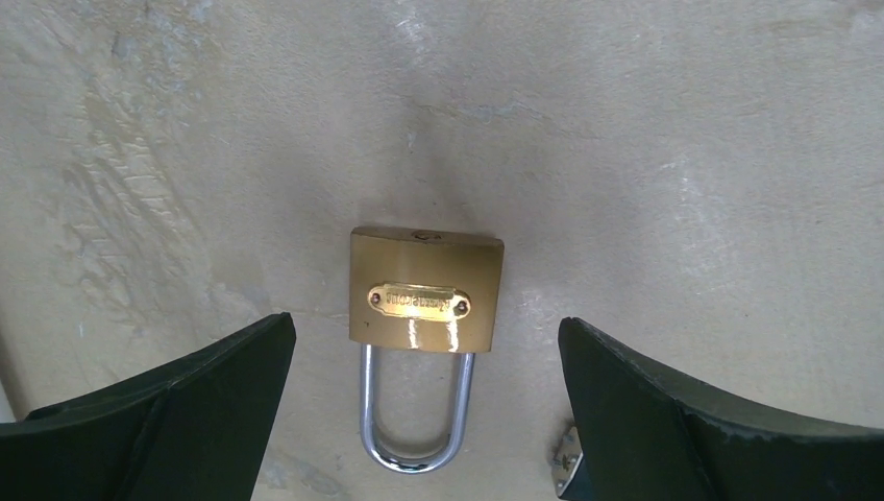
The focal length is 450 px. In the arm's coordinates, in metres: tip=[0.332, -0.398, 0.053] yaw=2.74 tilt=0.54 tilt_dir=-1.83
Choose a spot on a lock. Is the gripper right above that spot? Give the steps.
Lock: pixel (424, 273)
Spot straight below the gripper: (431, 303)
Offset right in the picture ~ -0.002 m
Offset up in the picture ~ 0.011 m
Picture right, in the arm's axes = (cos(yaw), sin(yaw)) = (cos(2.74), sin(2.74)) = (-0.920, 0.391)
Picture up, in the arm's axes = (-sin(yaw), cos(yaw)) = (-0.391, -0.920)
Move = offset right * picture right + offset up * picture up = -0.002 * (-0.920, 0.391) + 0.011 * (-0.391, -0.920) = (-0.002, -0.011) m
Goal = tip + move = (0.332, -0.398) + (-0.002, -0.011) = (0.330, -0.409) m
Length of the move = sqrt((-0.002)**2 + (-0.011)**2) = 0.011 m
Lined up (within 0.02 m)? 0.011 < 0.02, so yes
